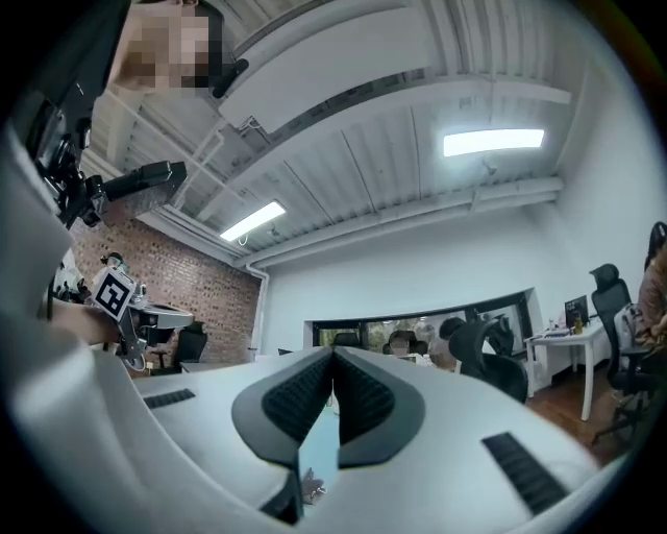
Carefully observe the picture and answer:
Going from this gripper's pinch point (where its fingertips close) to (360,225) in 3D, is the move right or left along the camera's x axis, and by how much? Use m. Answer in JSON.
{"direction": "right", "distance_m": 0.298}

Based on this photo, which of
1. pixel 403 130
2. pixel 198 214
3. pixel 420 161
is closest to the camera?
pixel 403 130

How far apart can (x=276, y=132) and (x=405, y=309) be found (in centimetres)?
239.1

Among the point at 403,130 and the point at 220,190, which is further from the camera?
the point at 220,190

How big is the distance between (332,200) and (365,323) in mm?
1768

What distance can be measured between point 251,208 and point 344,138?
58.98 inches

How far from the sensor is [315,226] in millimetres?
2496

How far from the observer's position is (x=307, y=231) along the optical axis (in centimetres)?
260.1

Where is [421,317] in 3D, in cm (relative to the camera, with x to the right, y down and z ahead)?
(112.4, 67.6, 183.8)

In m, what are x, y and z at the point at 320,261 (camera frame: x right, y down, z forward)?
(-0.244, -0.073, 2.624)

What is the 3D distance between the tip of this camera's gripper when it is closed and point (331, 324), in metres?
2.423

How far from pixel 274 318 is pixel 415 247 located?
2.501 metres

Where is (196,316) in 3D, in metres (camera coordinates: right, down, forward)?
(-2.018, 0.743, 1.792)

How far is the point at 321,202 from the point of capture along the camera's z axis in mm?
2040

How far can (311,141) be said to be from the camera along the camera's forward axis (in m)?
1.072

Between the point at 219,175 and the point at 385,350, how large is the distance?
2759 millimetres

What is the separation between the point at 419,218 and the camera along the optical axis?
1.655 metres

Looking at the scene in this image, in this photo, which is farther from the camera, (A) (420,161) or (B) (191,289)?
(B) (191,289)

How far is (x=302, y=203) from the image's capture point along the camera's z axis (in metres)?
2.036

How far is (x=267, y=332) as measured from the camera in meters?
2.475

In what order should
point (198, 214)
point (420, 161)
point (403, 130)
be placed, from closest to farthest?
point (403, 130), point (420, 161), point (198, 214)

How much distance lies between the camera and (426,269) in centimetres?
186.9

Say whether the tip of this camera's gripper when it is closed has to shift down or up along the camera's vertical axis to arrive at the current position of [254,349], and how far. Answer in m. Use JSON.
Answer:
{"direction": "down", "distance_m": 0.740}

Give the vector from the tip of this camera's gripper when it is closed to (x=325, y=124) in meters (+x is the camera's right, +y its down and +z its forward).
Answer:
(-0.064, -1.120, 0.846)

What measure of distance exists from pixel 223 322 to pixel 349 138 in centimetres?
302.9

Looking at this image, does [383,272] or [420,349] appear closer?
[420,349]

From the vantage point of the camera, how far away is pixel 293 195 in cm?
189.7
